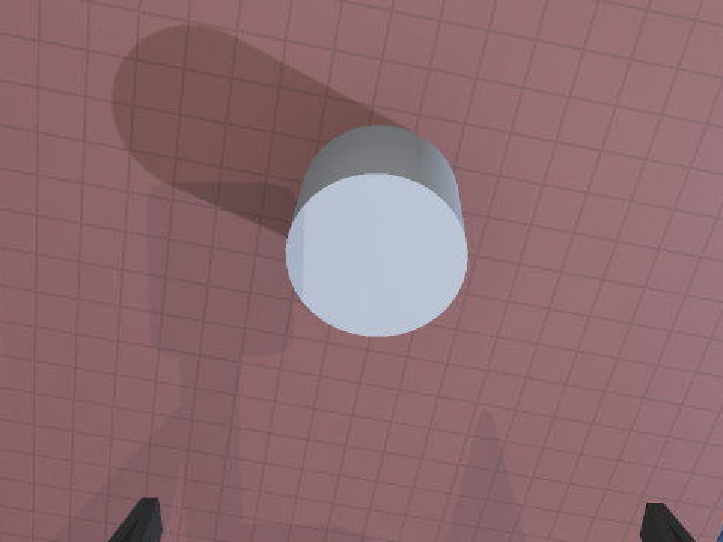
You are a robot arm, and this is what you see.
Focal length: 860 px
[request] what's the gap in depth from the spot at pixel (x=23, y=199) to the spot at pixel (x=17, y=447)
Report lengths in centimetres. No need to be exact.
[reply] About 5 cm.
[request] The cylinder located at (x=377, y=234) is how far from the spot at pixel (x=634, y=190), in centimetres? No need to be exact.
[reply] About 9 cm.
[request] distance from camera to the cylinder located at (x=377, y=234), in centimetres? No need to be exact.
[reply] About 24 cm.
[request] Could you tell me how far apart the spot at pixel (x=564, y=252) and the spot at pixel (x=163, y=250) really are, in centimetres? No need to be exact.
[reply] About 14 cm.
[request] Is the spot at pixel (x=512, y=506) in front of the spot at pixel (x=564, y=252), as seen from the camera? Write 1 for yes and 0 for no.
[reply] 0
[request] How far into the scene is the spot at pixel (x=634, y=190), counting from the camera, in centimetres? No need to be exact.
[reply] About 28 cm.
[request] The spot at pixel (x=699, y=467) is how far from the camera, in centimetres? No need to be exact.
[reply] About 33 cm.
